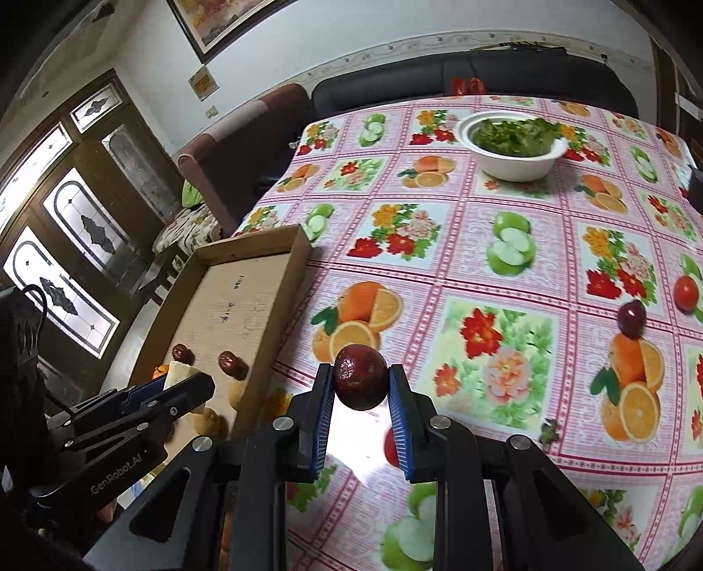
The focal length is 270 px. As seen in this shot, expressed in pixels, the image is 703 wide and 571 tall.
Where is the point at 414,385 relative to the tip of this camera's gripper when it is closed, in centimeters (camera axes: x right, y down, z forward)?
(3.9, 2.3, 5.8)

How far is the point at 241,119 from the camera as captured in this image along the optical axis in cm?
110.8

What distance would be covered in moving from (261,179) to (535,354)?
1.45 meters

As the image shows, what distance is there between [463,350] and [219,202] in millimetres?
1392

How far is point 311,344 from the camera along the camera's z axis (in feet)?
0.78

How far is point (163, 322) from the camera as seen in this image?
30.3cm

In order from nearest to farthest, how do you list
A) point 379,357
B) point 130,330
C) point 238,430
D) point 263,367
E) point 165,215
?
point 379,357 < point 238,430 < point 263,367 < point 130,330 < point 165,215

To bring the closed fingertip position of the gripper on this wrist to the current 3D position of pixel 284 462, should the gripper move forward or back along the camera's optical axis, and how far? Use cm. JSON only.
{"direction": "back", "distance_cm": 6.7}

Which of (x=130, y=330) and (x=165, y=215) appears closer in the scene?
(x=130, y=330)

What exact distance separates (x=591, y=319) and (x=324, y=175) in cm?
43.3

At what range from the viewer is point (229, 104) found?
1655mm

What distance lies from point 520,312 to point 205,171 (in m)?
1.37

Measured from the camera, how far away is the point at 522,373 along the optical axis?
161 millimetres

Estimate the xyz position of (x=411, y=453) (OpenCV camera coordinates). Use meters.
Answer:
(0.014, 0.041, 0.064)

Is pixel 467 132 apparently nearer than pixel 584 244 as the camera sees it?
No

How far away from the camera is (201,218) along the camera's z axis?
68.19 inches

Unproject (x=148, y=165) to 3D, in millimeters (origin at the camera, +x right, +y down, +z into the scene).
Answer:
(-2394, -1558, 2084)

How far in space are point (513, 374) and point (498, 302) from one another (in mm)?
62

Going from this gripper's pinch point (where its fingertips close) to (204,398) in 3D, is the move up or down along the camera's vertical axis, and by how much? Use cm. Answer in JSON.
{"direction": "down", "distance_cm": 2.7}

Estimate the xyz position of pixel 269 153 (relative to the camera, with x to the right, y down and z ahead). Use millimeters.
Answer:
(-513, -854, 1327)

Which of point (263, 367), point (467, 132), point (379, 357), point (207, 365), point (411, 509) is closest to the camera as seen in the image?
point (379, 357)

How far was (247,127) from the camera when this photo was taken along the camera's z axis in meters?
1.14

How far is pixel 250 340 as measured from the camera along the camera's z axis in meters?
0.26

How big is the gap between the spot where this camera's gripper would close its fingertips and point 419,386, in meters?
0.07

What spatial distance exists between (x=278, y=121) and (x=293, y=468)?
5.690 ft

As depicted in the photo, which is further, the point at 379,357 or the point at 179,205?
the point at 179,205

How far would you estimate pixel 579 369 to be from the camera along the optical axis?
0.468ft
